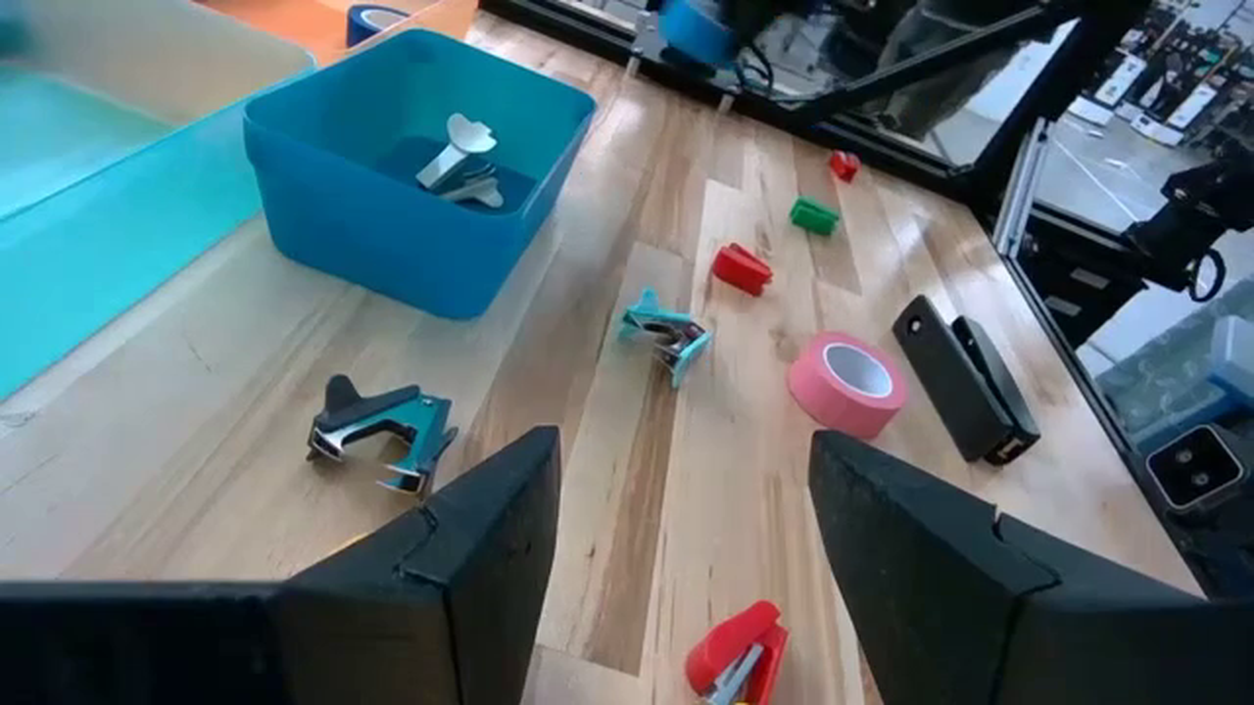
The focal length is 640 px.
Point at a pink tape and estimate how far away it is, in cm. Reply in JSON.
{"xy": [847, 384], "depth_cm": 34.1}
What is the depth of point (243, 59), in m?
0.327
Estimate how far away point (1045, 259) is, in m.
0.752
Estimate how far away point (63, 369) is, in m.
0.228
